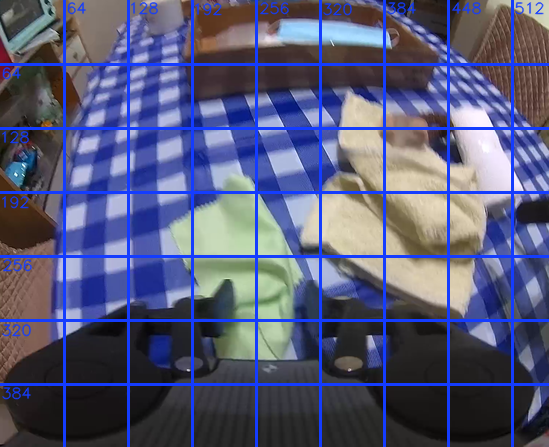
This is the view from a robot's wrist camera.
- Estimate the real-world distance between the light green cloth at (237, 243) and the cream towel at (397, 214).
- That's roughly 123 mm.
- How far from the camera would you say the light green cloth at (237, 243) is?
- Estimated at 193 mm.
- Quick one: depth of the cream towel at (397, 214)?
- It's 193 mm away.
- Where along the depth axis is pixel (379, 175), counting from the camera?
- 201 mm, roughly.
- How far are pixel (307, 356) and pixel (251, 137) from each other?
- Roughly 208 mm.
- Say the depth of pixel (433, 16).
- It's about 2168 mm away.
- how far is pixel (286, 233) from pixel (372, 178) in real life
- roughly 81 mm
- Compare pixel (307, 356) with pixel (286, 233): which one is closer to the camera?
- The closer one is pixel (307, 356).
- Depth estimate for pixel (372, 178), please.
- I'd say 203 mm.
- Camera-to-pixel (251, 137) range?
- About 268 mm from the camera.
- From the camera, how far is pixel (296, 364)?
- It's about 61 mm away.
